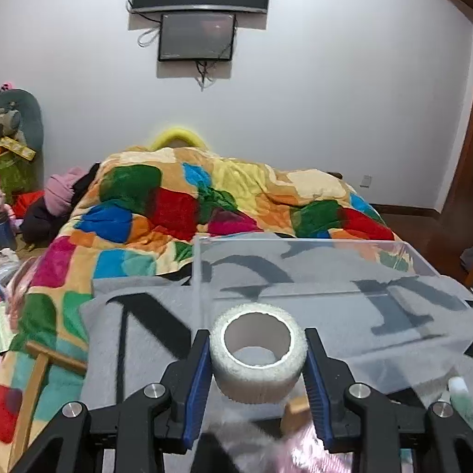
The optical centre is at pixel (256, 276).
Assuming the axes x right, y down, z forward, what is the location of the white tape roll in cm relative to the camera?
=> (-0.5, 2.5, 11.6)
